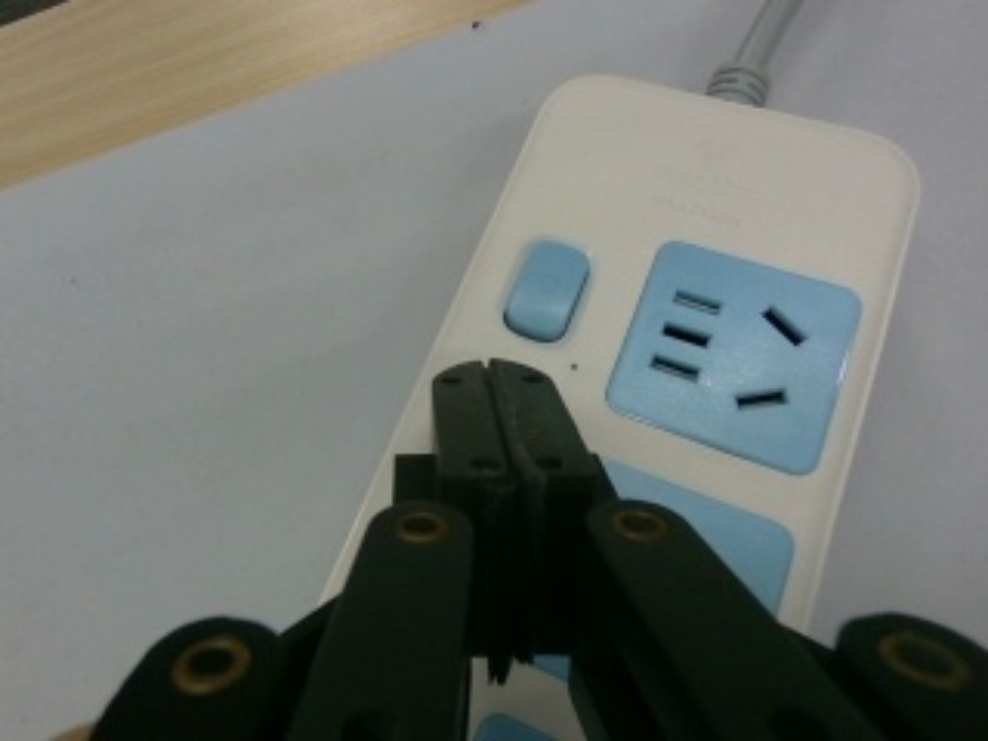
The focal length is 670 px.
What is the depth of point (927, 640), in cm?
5.6
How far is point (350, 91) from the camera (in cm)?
18.1
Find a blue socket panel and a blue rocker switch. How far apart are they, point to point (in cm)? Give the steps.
Blue socket panel: pixel (736, 353), depth ≈ 11.1 cm
Blue rocker switch: pixel (548, 288), depth ≈ 11.8 cm
Difference across the image ≈ 3.2 cm
Depth difference = 11.8 - 11.1 = 0.7 cm
Distance = √(difference across the image² + depth difference²) = √(3.2² + 0.7²) = 3.3 cm
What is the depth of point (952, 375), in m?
0.132
